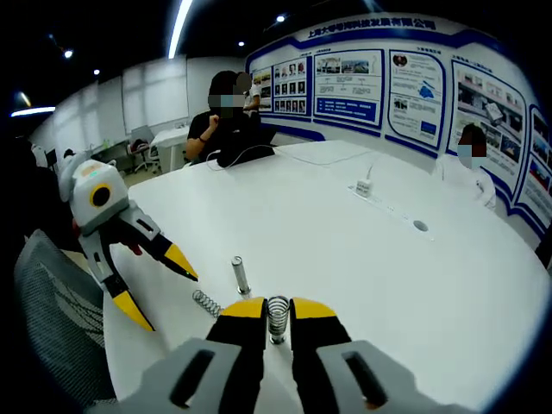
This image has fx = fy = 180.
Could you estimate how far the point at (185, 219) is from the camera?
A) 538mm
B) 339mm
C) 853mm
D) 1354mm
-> B
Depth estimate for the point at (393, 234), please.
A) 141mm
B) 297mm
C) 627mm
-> B
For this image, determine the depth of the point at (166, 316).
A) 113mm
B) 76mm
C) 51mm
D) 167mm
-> D
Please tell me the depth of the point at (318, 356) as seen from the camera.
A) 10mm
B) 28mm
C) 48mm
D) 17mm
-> C
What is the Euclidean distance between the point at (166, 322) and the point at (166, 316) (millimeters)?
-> 9mm
